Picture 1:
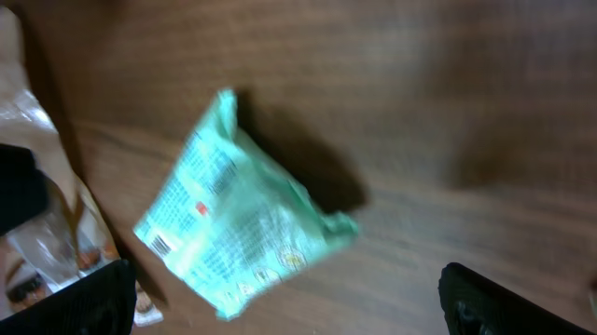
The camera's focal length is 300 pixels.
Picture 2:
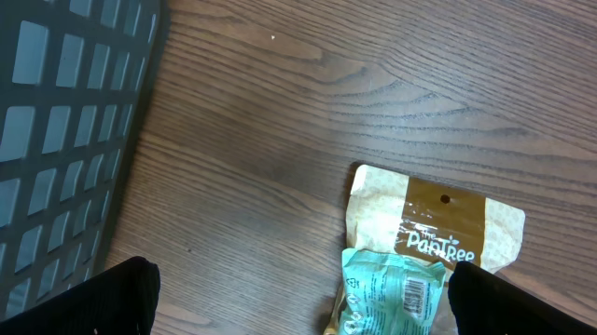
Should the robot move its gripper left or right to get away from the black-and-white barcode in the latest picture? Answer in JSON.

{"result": "left"}

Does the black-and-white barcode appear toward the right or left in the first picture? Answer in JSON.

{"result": "left"}

